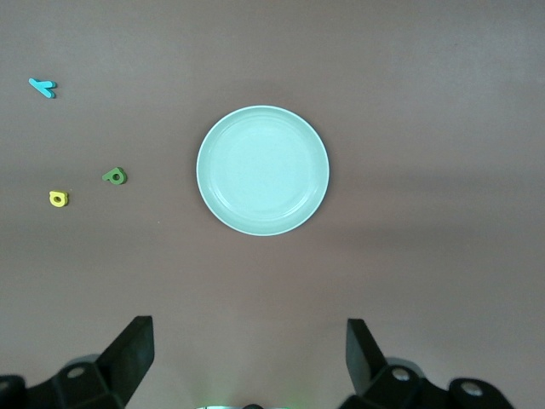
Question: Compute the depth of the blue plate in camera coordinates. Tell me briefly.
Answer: 509 mm.

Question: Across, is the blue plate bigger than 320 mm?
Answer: nope

